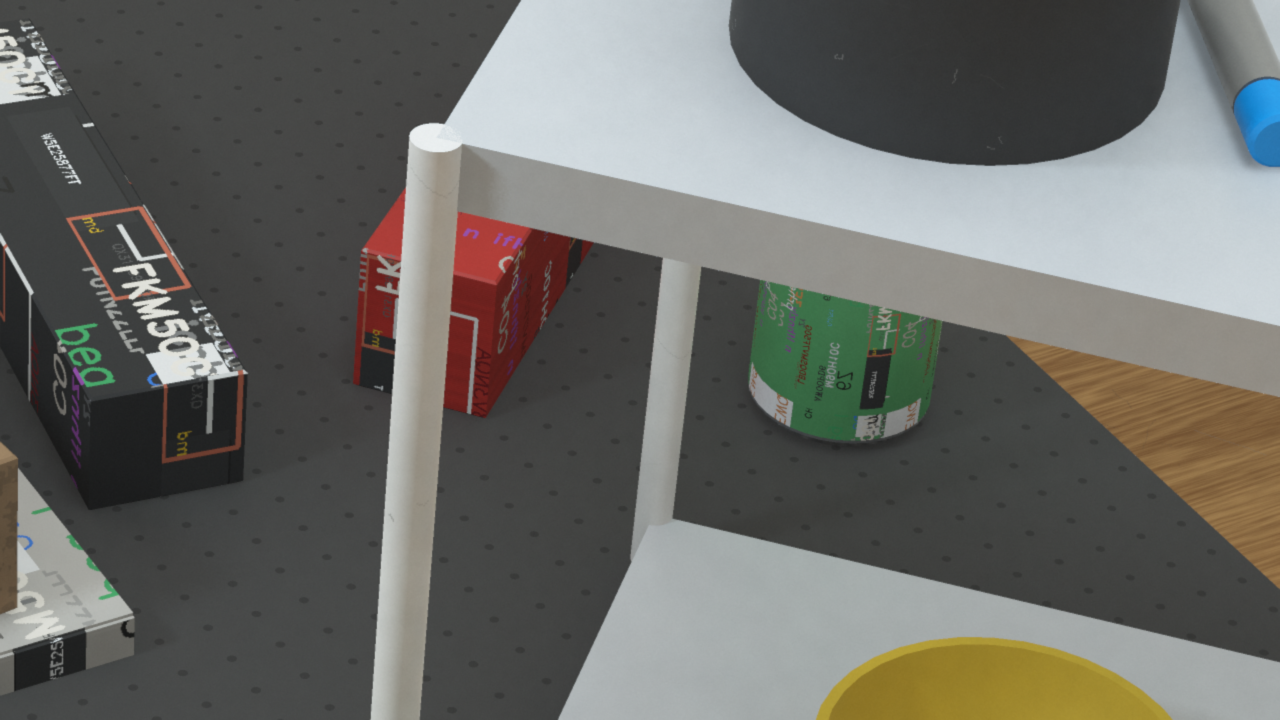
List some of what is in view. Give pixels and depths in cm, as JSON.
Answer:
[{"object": "box", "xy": [103, 304], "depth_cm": 117.5}]

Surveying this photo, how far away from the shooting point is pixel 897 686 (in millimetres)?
1068

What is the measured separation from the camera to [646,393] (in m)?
1.229

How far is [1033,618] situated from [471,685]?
15.1 centimetres

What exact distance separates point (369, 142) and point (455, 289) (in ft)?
0.489

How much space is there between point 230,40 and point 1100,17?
0.608 m

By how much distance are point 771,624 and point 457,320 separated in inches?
5.49

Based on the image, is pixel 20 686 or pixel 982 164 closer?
pixel 982 164

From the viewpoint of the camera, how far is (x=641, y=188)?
2.626 feet

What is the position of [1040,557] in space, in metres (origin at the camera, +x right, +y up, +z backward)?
(0.111, -0.055, -1.181)

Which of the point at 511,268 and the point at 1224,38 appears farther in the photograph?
the point at 511,268

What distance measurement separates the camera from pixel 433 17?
4.570 feet

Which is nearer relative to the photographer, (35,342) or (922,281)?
(922,281)

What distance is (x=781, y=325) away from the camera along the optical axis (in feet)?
3.935

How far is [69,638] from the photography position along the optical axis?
1.096 meters

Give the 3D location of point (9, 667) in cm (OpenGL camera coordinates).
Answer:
(-16.2, -7.9, -109.0)

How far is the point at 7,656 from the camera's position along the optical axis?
1088mm

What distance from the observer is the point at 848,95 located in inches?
32.03
